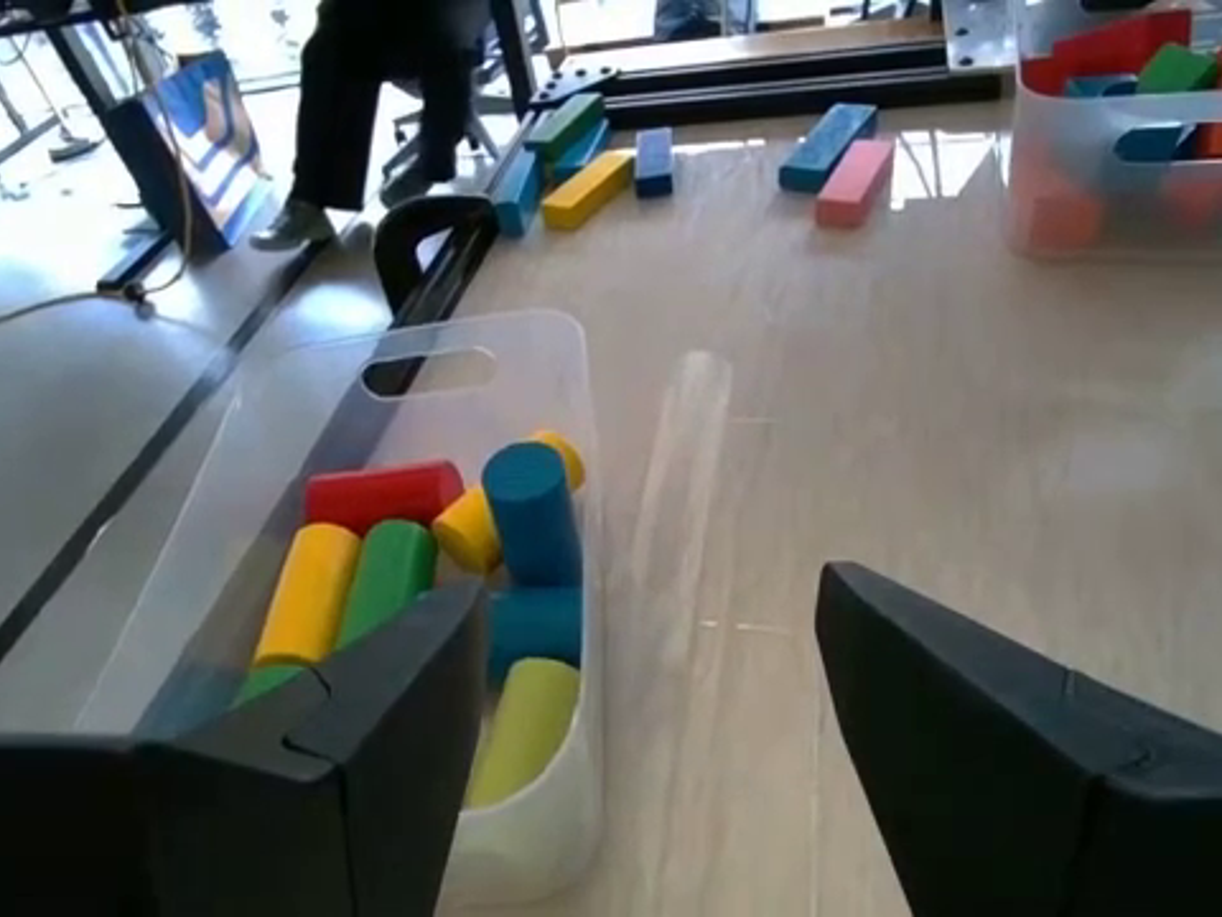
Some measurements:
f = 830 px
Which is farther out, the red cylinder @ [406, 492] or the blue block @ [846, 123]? blue block
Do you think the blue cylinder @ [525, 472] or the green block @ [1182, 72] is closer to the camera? blue cylinder
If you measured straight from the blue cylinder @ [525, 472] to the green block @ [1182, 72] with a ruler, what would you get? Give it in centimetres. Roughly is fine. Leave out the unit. 41
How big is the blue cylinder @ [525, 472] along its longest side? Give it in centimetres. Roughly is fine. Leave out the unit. 5
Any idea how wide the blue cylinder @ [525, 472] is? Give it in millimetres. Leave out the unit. 26
